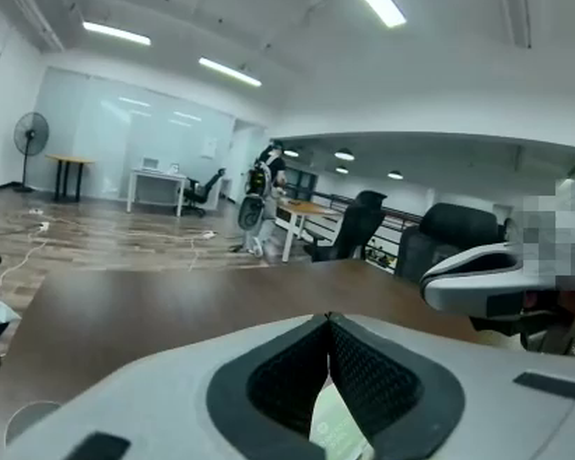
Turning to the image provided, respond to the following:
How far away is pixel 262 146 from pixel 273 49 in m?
2.38

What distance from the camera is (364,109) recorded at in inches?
114.32

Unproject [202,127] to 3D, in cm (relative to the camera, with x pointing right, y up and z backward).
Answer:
(-197.4, 224.2, -436.5)

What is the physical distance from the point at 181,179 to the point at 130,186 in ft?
3.02

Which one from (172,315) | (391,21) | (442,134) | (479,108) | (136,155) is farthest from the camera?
(136,155)

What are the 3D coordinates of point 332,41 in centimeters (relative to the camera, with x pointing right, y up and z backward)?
(66.6, 325.5, -277.9)

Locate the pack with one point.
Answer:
(343, 446)

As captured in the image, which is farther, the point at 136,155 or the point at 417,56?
the point at 136,155

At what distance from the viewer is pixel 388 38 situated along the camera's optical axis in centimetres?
226.2

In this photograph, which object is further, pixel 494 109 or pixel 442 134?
pixel 442 134

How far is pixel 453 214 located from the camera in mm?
781

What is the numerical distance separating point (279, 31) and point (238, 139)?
293.9 centimetres

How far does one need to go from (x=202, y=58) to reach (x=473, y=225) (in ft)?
14.57

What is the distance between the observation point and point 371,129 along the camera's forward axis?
111.24 inches

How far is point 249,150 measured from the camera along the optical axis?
5.48m

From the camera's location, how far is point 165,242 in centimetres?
266.5

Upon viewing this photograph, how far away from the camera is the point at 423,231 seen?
2.875 feet

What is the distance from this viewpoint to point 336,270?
871mm
